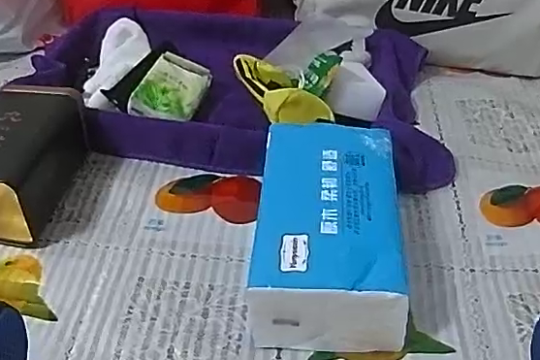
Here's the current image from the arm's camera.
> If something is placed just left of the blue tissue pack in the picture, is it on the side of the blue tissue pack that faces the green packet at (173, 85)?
yes
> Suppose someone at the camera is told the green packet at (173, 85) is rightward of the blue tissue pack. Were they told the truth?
no
